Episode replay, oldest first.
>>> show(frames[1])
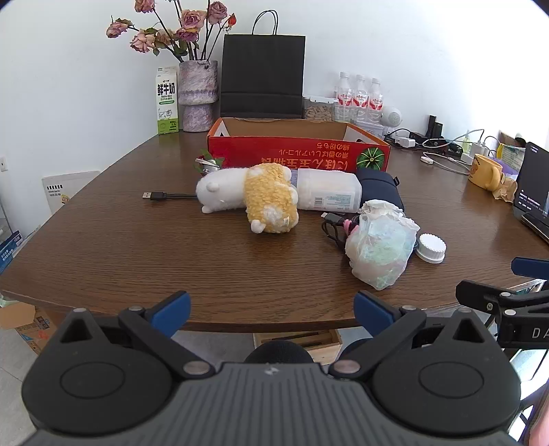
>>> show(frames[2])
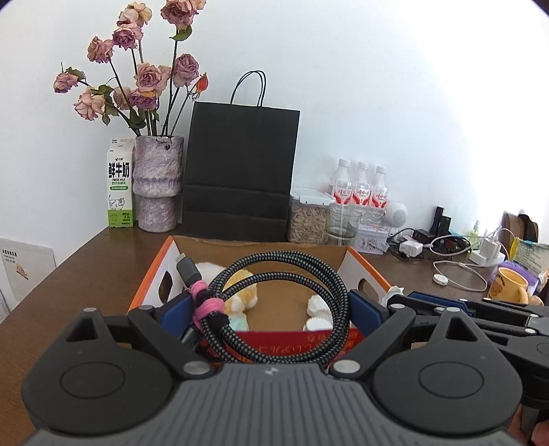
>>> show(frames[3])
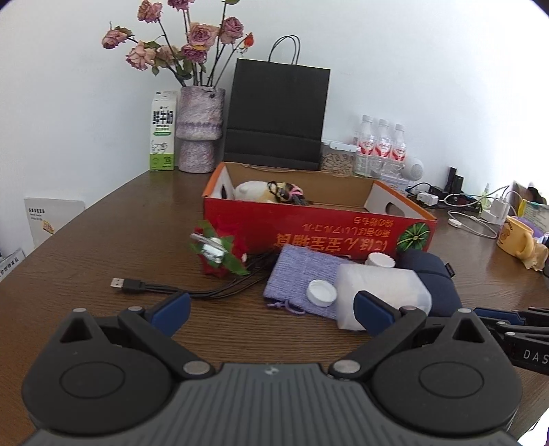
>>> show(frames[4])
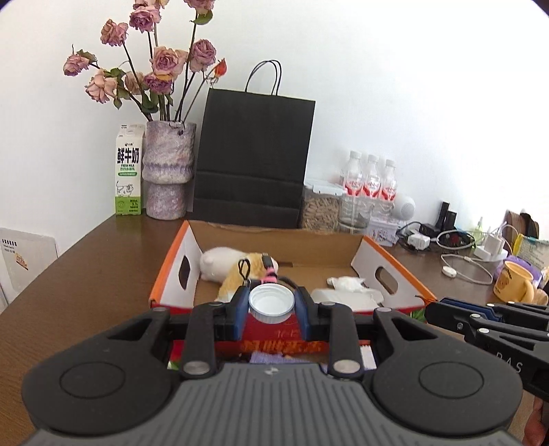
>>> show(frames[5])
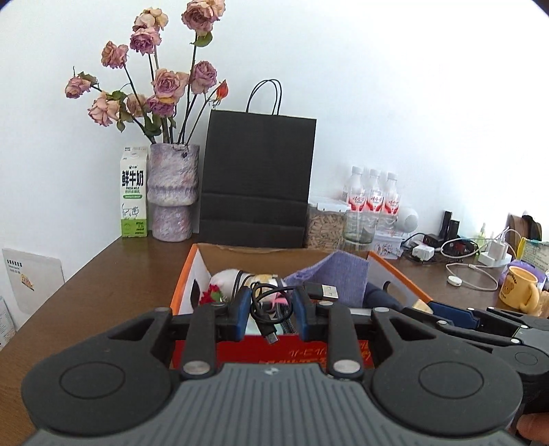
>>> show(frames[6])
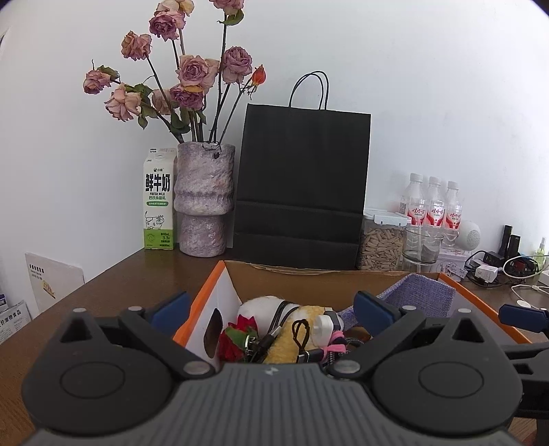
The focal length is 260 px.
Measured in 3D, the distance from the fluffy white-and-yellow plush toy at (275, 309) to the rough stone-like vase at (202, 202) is 12.2 inches.
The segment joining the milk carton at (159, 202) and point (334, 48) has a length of 22.7 inches.
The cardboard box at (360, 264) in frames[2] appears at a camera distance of 16.9 inches.
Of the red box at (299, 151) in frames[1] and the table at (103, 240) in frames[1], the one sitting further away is the red box.
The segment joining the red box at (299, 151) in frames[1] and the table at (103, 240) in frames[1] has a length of 12.9 inches.
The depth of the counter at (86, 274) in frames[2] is 14.8 inches.
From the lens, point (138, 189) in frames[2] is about 22.3 inches away.
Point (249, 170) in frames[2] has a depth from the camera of 23.1 inches.
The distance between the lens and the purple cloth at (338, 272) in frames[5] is 14.7 inches.
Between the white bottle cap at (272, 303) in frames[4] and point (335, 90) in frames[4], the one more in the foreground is the white bottle cap at (272, 303) in frames[4].
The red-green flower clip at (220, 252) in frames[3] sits 10.0 inches from the camera.
